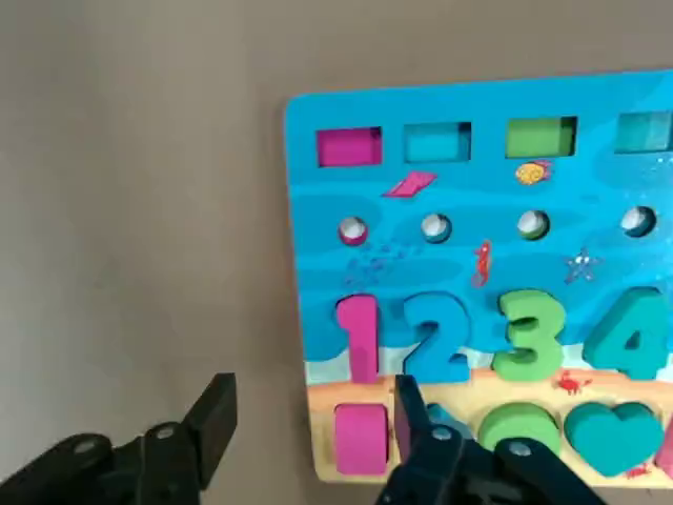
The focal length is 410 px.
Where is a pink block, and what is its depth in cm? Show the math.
Position in the image: (361, 423)
Edges: (334, 439), (387, 439)
Size in pixels = 387 − 334 = 53 px
True size ≈ 2.2 cm
Distance = focal length × true size ÷ size in pixels = 410 × 2.2 ÷ 53 = 17.0 cm
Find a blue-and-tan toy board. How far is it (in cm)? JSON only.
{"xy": [482, 225], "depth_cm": 14.5}
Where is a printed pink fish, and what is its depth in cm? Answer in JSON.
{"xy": [416, 181], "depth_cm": 14.3}
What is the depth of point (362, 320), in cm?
15.6
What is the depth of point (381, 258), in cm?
15.1
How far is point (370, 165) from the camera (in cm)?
14.3
